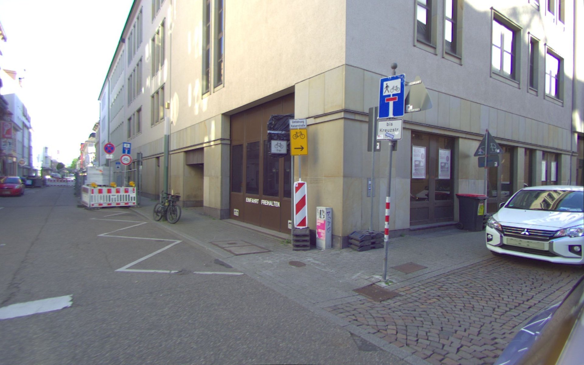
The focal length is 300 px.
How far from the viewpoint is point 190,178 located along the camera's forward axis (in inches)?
641

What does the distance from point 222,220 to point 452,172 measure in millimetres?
8238

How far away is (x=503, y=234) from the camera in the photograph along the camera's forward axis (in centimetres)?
593

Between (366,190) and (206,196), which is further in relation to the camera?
(206,196)

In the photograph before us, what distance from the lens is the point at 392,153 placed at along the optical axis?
762 cm

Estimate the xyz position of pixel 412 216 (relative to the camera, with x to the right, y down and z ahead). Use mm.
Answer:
(3402, 980, 8253)

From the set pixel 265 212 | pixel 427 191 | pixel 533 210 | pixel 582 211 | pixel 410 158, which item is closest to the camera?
pixel 582 211

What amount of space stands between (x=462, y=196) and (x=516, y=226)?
3343mm

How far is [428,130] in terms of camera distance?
8605mm

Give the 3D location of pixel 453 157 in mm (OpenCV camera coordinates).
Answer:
(5200, -667, 9502)

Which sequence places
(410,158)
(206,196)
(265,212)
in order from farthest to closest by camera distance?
(206,196) > (265,212) > (410,158)

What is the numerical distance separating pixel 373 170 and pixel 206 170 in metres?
8.31

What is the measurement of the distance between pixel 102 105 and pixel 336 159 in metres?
61.8

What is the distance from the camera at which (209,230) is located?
940cm

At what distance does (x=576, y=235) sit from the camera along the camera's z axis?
5204 millimetres

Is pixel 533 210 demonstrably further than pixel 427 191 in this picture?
No

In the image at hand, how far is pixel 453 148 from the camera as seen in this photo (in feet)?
31.3

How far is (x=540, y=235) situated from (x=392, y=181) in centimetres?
303

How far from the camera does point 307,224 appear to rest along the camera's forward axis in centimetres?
715

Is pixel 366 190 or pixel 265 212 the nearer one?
pixel 366 190

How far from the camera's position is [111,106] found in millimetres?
43614

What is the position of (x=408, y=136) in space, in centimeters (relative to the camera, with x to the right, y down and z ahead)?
(317, -107, 794)

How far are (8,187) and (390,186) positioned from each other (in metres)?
27.9
